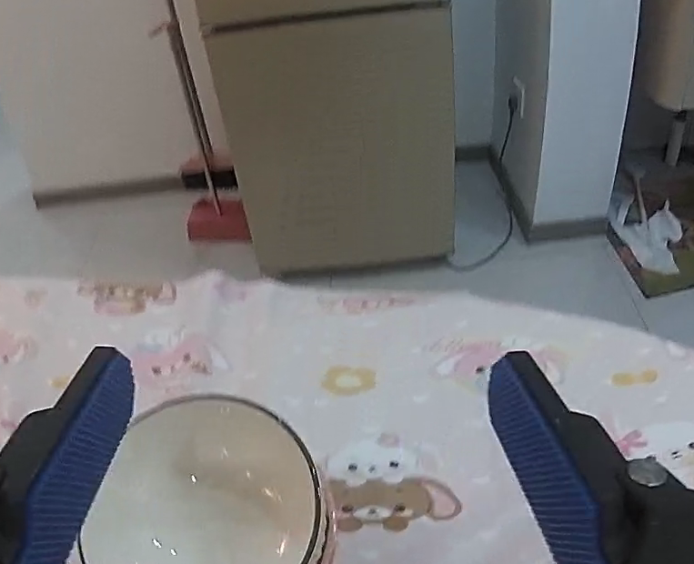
How far back from the lens is the surface at [210, 138]?
1.51 m
I want to know how far the surface at [514, 226] is from the camera.
1.60 m
Can you tell how far the surface at [593, 0] is from the camera?
1.06 m
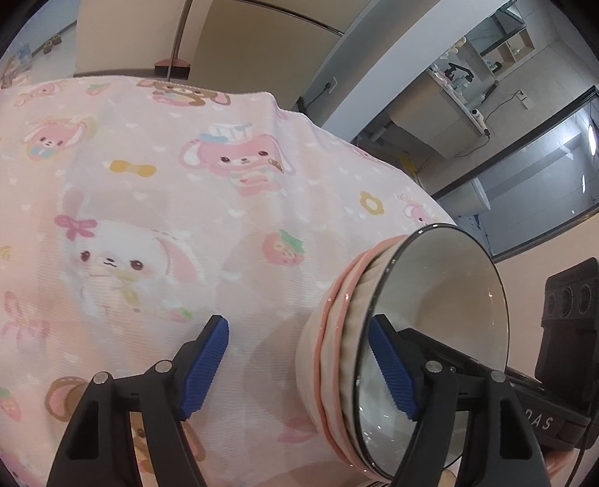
How far back from the lens is the surface at [99, 192]?
0.11 m
I want to know how far the surface at [406, 144] is from the camera.
1.97 m
Can you tell how far the surface at [229, 352] is from the camera?
0.11 m
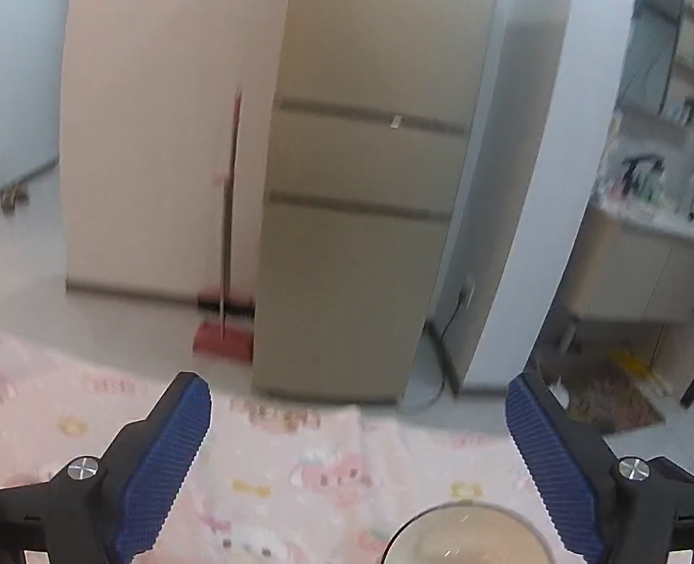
How far back from the lens is the surface at [128, 147]?
1.49 m
I want to know how far the surface at [88, 100] is from the camera.
1.39 m
Can you tell how far the surface at [186, 247] is from the camera?
1.70 m
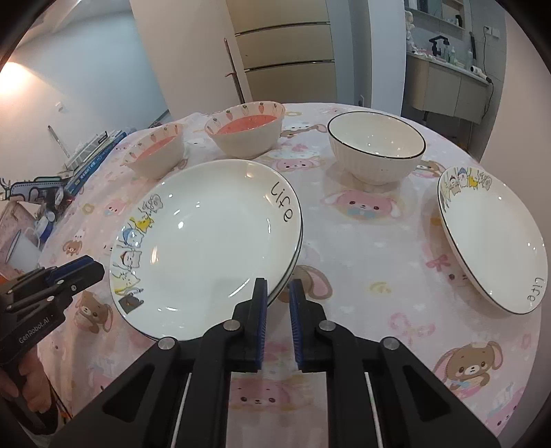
How far back from the lens is the surface at [179, 286]?
0.18 m
I want to know how far the surface at [105, 311] is from the camera.
0.18 m
Can you tell how far the surface at [312, 322] is from the camera?
0.08 m
